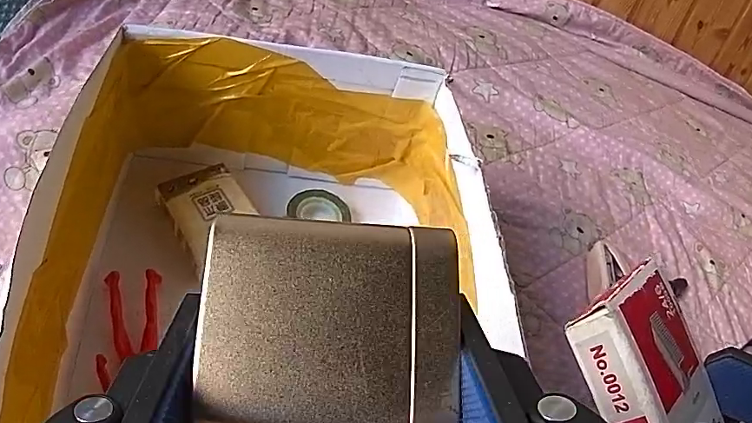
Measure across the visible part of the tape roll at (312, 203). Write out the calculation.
Real span ≈ 4.5 cm
Edge pixels: (289, 203), (348, 206)
Span in the image = √((348 − 289)² + (206 − 203)²) = 59 px
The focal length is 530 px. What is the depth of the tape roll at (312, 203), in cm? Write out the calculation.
Depth = focal length × real span ÷ span in the image = 530 × 4.5 ÷ 59 = 40.4 cm
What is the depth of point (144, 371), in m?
0.090
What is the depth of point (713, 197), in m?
0.528
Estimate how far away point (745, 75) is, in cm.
69.3
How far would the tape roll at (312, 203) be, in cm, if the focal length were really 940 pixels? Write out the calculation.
Depth = focal length × real span ÷ span in the image = 940 × 4.5 ÷ 59 = 71.7 cm
